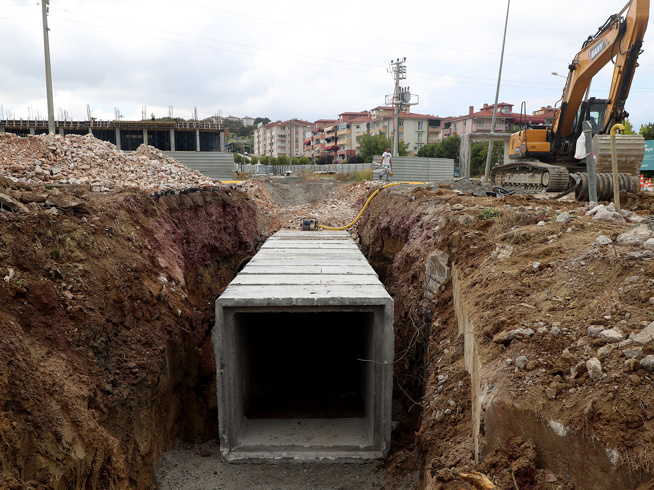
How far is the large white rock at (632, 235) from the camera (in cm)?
484.8
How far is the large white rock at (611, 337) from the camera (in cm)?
358.0
